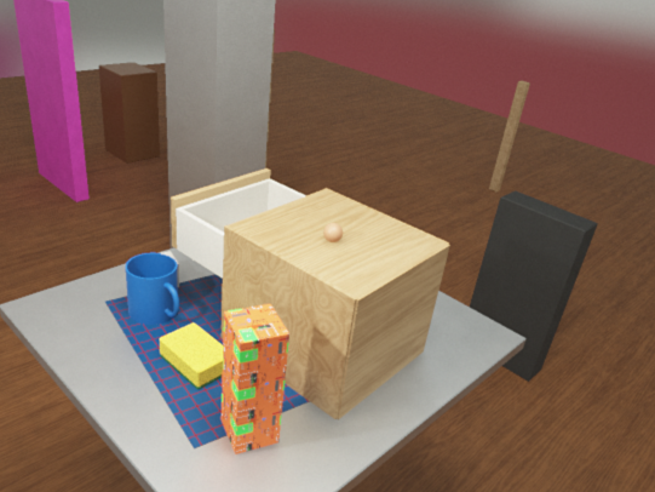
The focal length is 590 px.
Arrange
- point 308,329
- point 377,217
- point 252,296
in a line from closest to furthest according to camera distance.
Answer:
point 308,329, point 252,296, point 377,217

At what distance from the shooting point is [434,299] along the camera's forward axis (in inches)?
39.92

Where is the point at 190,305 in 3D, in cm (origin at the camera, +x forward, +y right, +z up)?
(112.0, -26.3, -11.5)

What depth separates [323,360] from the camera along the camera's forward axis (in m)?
0.88

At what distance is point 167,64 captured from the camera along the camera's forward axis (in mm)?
2238

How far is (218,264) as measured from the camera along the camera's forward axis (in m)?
1.00

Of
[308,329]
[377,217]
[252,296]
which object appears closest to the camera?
[308,329]

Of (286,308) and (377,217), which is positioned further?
(377,217)

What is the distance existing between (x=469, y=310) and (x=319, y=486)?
55.6cm

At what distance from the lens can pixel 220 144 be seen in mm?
2190

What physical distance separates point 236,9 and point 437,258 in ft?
4.64

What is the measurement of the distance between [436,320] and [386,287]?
361 millimetres

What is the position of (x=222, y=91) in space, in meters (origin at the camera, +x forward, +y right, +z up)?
(2.095, -0.374, 0.548)

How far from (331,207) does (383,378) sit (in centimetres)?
30.9

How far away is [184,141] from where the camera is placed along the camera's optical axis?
2306 mm

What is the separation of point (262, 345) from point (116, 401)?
30.0 cm

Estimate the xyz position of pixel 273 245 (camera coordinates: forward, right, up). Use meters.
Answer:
(0.903, -0.084, 0.001)

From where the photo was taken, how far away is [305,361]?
909 millimetres

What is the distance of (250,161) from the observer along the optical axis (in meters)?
2.33

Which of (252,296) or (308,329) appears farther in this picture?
(252,296)

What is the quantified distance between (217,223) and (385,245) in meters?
0.35

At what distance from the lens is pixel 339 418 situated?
907 mm
